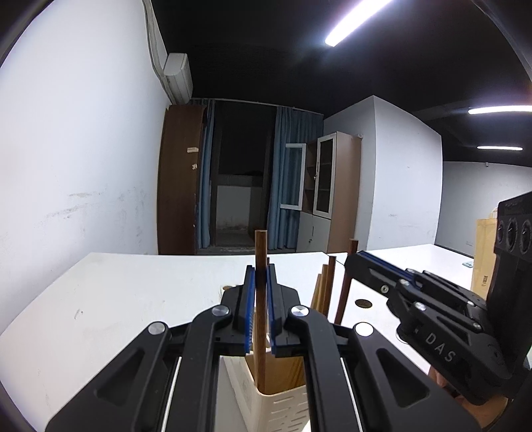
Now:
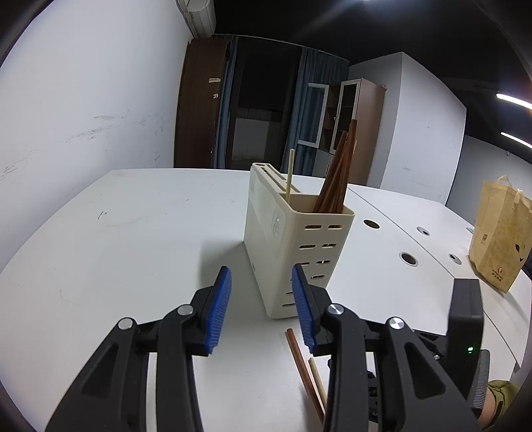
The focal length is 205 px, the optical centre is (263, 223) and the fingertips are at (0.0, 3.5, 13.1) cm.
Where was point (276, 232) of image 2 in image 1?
[245, 397]
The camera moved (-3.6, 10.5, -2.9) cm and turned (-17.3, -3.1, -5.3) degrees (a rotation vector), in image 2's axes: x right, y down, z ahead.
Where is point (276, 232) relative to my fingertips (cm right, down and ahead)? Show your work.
In image 1: (245, 397)
Lens distortion: too large to triangulate
Depth ≈ 22.6 cm
Right of the camera = (x - centre x) × depth / focal length = (276 - 263) × 22.6 / 205 = 1.4 cm
Down from the camera = (y - centre y) × depth / focal length = (232 - 223) × 22.6 / 205 = 1.0 cm
From the fingertips = (right, down, depth) - fingertips = (1.4, 1.0, 22.6) - (0.0, 3.5, 13.1) = (1.4, -2.5, 9.5) cm
Is that point where the fingertips would close? no
